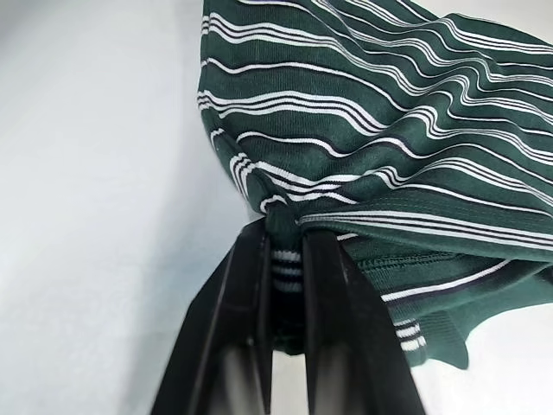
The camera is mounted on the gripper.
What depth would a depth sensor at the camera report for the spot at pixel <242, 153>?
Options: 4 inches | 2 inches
4 inches
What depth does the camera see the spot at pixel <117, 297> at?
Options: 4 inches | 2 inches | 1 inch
4 inches
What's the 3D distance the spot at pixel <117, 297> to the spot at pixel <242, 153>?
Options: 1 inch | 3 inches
3 inches
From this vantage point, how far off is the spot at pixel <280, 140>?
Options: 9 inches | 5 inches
5 inches
